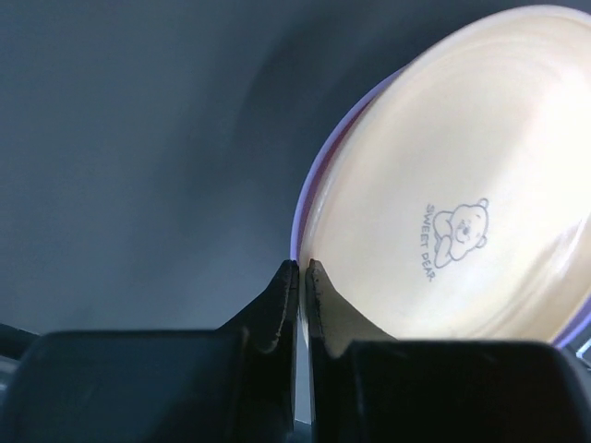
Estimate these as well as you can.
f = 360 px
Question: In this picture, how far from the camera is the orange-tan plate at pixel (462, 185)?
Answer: About 178 millimetres.

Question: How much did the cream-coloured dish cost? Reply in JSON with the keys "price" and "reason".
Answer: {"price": null, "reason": "The photo doesn't show what the dish cost, so I can't tell."}

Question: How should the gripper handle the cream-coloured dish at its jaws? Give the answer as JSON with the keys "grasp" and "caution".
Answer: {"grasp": "Pinch the rim firmly between the two jaws and lift slowly.", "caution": "Don't squeeze too hard, and watch that the purple-edged piece beneath doesn't get dragged along."}

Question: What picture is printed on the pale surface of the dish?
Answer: A small line-drawn bear

